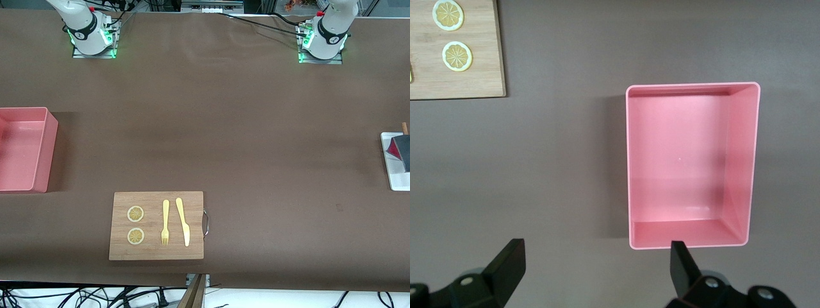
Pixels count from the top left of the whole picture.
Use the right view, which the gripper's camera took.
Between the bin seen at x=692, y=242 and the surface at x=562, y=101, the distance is 40.9 centimetres.
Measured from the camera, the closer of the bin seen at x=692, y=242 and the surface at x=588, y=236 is the bin seen at x=692, y=242.
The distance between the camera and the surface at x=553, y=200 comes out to 58.9 centimetres.
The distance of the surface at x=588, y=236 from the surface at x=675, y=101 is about 38.0 centimetres.
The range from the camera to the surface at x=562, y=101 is 54.3 centimetres.
